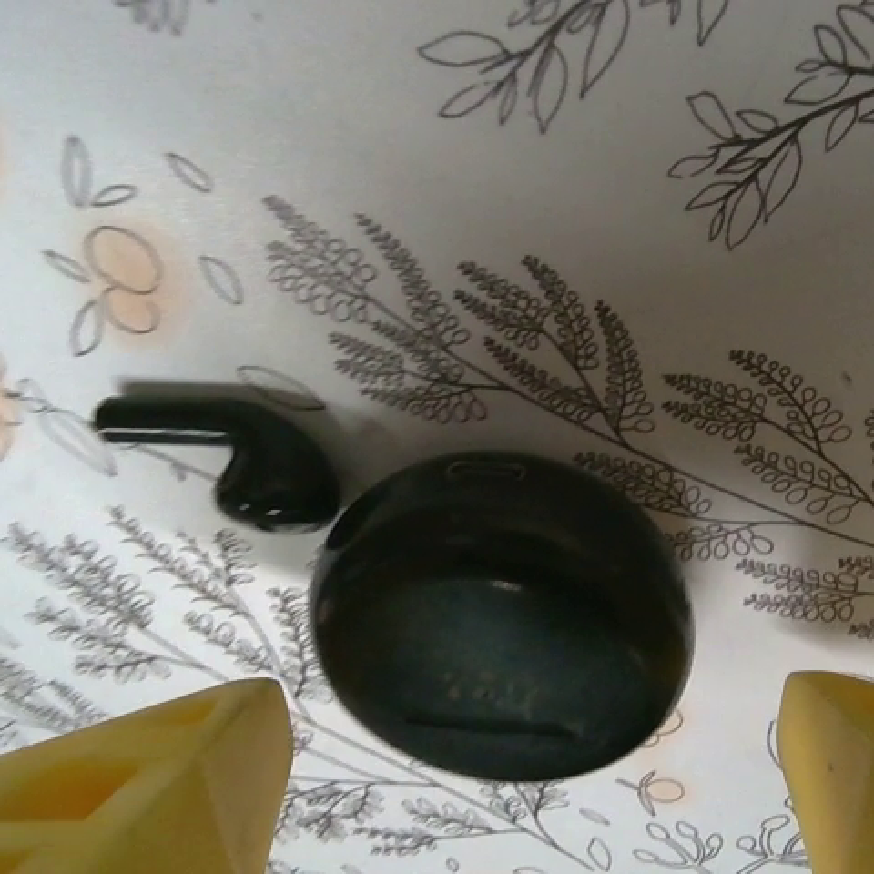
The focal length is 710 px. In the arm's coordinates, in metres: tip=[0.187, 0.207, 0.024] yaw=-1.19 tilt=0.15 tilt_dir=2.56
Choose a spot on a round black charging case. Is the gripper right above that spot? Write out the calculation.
Round black charging case: pixel (503, 610)
Spot straight below the gripper: (535, 707)
Offset right in the picture ~ -0.003 m
Offset up in the picture ~ 0.020 m
Picture right, in the arm's axes = (cos(yaw), sin(yaw)) = (cos(-1.19), sin(-1.19)) = (0.372, -0.928)
Picture up, in the arm's axes = (-sin(yaw), cos(yaw)) = (0.928, 0.372)
Move = offset right * picture right + offset up * picture up = -0.003 * (0.372, -0.928) + 0.020 * (0.928, 0.372) = (0.017, 0.010) m
Goal = tip + move = (0.187, 0.207) + (0.017, 0.010) = (0.204, 0.217) m
Length of the move = sqrt(0.017**2 + 0.010**2) = 0.01972 m
Lined up (within 0.02 m)? 0.01972 < 0.02, so yes
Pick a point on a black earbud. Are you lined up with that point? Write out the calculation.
Black earbud: pixel (281, 467)
Spot straight below the gripper: (535, 707)
Offset right in the picture ~ -0.032 m
Offset up in the picture ~ 0.030 m
Picture right, in the arm's axes = (cos(yaw), sin(yaw)) = (cos(-1.19), sin(-1.19)) = (0.372, -0.928)
Picture up, in the arm's axes = (-sin(yaw), cos(yaw)) = (0.928, 0.372)
Move = offset right * picture right + offset up * picture up = -0.032 * (0.372, -0.928) + 0.030 * (0.928, 0.372) = (0.016, 0.041) m
Goal = tip + move = (0.187, 0.207) + (0.016, 0.041) = (0.203, 0.248) m
Length of the move = sqrt(0.016**2 + 0.041**2) = 0.044 m
Lined up (within 0.02 m)? 0.044 >= 0.02, so no
